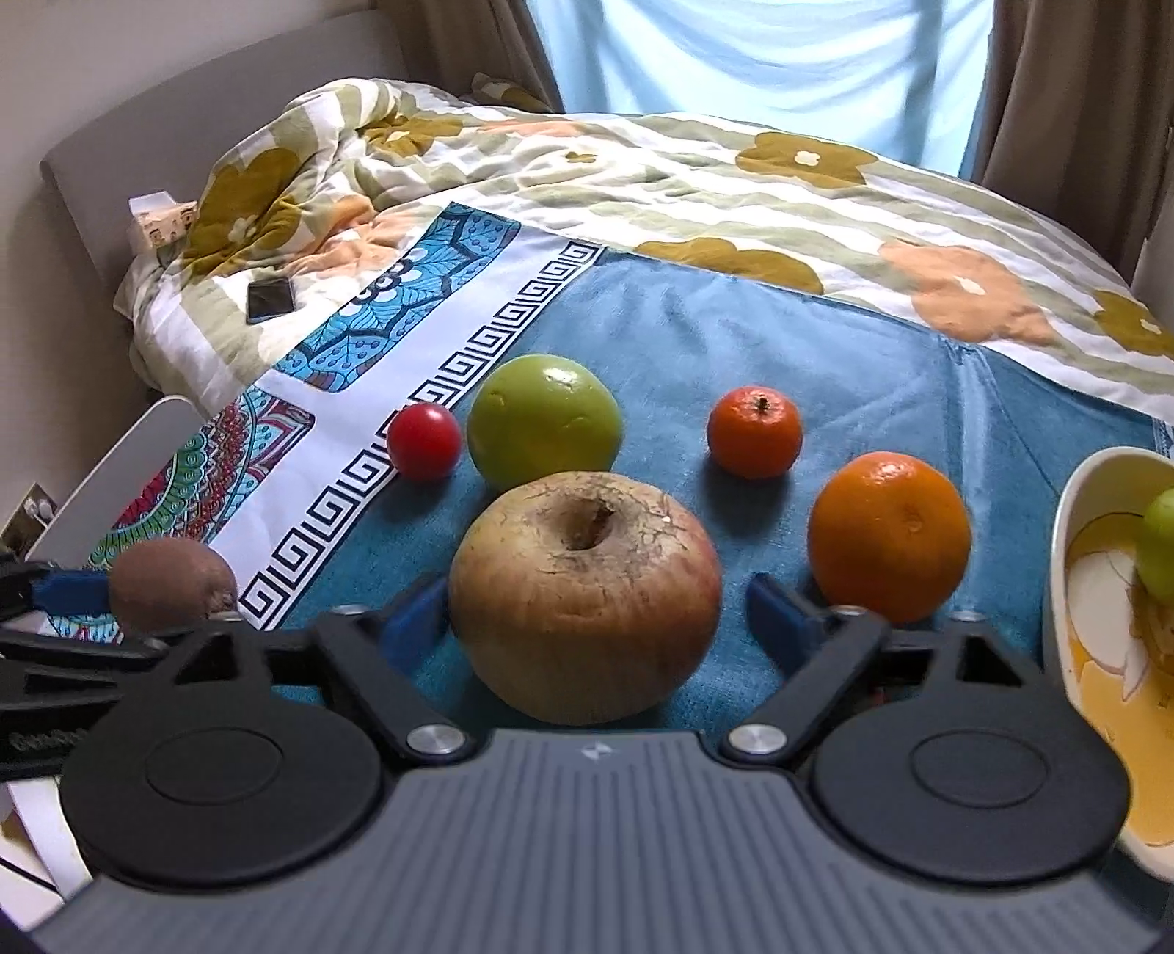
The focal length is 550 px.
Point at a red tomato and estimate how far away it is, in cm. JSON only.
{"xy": [424, 441], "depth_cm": 21.0}
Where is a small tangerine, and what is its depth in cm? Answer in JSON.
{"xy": [754, 431], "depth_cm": 19.7}
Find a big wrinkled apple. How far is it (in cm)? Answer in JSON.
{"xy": [585, 613], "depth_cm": 10.4}
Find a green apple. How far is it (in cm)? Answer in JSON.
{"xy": [544, 430], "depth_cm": 18.3}
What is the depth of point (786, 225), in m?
0.728
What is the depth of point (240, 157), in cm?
73.0
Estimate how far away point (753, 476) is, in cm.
20.5
